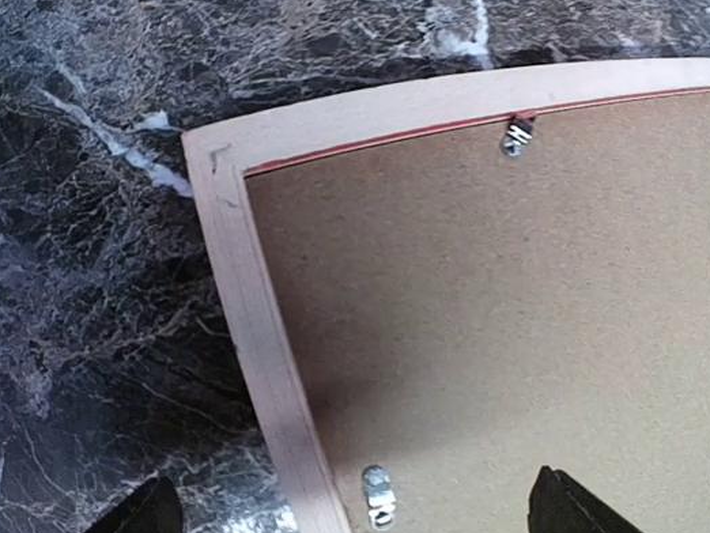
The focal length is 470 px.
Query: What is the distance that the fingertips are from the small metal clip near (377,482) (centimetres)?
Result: Looks like 5.1 cm.
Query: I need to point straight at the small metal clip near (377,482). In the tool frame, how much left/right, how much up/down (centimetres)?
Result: Shift 0.8 cm to the right and 3.6 cm down.
